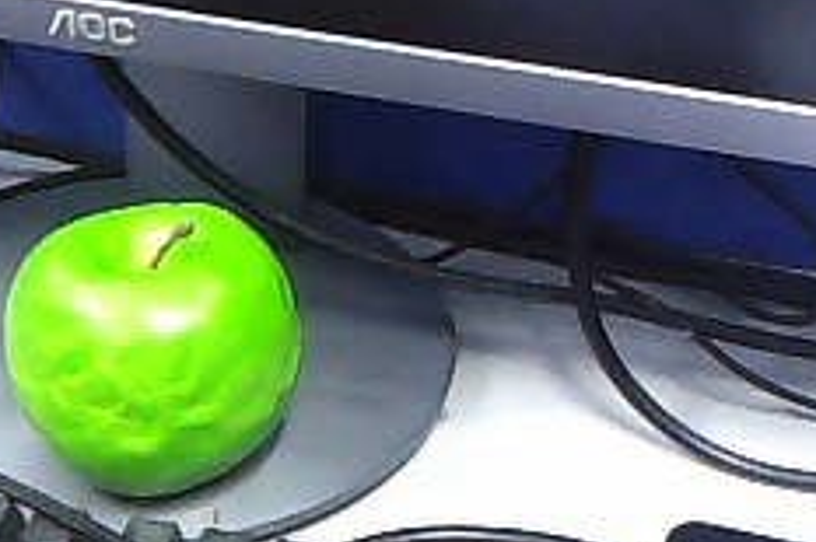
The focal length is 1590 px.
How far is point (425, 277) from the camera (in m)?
0.553
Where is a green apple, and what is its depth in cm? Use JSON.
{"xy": [152, 312], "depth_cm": 41.5}
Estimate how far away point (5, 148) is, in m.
0.629
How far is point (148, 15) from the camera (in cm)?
41.7
